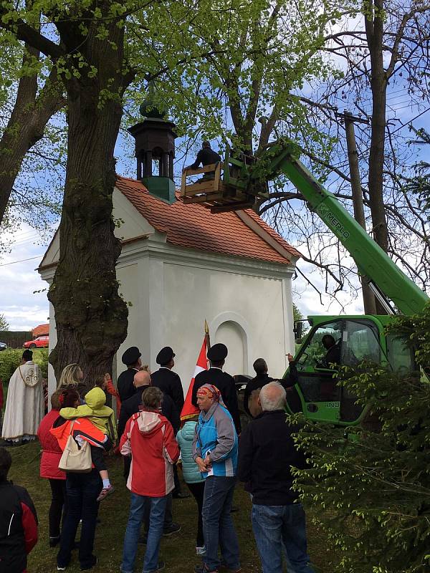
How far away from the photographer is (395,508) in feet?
8.44

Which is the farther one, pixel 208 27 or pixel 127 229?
pixel 127 229

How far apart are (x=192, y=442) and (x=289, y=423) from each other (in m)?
1.26

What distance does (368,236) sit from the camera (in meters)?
7.92

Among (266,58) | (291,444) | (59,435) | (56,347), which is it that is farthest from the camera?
(266,58)

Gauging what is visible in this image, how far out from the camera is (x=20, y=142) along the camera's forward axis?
41.6ft

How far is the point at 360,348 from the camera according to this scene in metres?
7.57

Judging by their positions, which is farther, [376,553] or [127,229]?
[127,229]

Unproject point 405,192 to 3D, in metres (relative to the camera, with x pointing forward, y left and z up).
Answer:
(14.66, -5.30, 2.62)

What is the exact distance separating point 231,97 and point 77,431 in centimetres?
810

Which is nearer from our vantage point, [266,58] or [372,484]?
[372,484]

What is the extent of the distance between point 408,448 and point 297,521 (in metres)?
1.32

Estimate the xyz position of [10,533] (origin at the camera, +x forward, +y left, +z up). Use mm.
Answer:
(3307, 1281, -1546)

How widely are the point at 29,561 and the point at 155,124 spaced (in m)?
12.0

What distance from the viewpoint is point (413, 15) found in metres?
14.1

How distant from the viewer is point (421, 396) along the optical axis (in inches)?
116

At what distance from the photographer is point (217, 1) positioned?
10.2 metres

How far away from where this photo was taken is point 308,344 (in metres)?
8.23

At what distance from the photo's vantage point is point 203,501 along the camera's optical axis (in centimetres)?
474

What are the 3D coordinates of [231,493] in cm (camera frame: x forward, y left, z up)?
(482, -15, -189)

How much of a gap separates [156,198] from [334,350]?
25.7ft

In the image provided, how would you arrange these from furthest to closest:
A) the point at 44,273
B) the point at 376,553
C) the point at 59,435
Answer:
the point at 44,273, the point at 59,435, the point at 376,553

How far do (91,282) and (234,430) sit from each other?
4.67m
